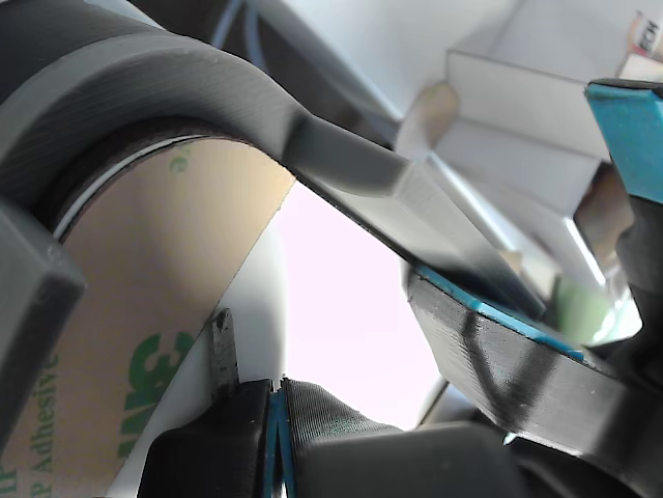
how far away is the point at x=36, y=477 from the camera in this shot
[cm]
9.2 centimetres
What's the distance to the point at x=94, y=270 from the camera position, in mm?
85 millimetres
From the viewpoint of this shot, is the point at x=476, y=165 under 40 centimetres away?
yes
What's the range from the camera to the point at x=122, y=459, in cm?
10.5 centimetres
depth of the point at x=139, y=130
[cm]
8.7 centimetres
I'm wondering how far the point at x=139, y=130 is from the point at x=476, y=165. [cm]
23.0 centimetres
